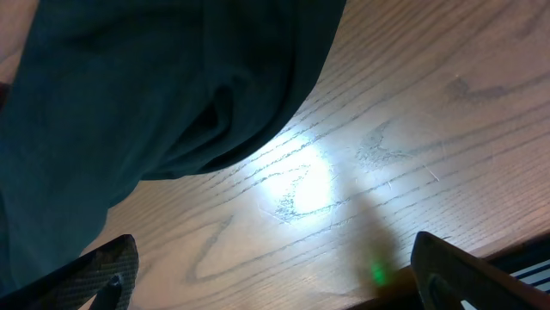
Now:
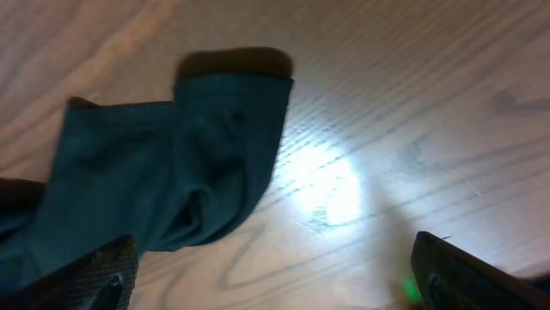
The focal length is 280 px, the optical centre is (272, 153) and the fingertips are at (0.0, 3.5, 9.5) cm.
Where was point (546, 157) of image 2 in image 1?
[497, 142]
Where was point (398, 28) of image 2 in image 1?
[360, 14]
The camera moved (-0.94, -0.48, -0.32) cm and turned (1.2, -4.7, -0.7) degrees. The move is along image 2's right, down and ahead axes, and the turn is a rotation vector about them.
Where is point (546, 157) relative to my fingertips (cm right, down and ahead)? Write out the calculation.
Match in image 1: (497, 142)
Lens distortion: small
With the camera's turn undone = (497, 142) rotated by (-1.2, 4.7, 0.7) degrees = (538, 150)
Disparity in x = 538 - 546 = -8 px, too small to triangulate
Depth by eye ≈ 21.3 cm
Right of the camera ≈ 21.1 cm
Down from the camera ≈ 0.3 cm
Offset = (right, down, depth) - fingertips = (21.1, 0.3, 21.3) - (0.0, 3.5, 9.5) = (21.1, -3.2, 11.8) cm
Between the fingers? no
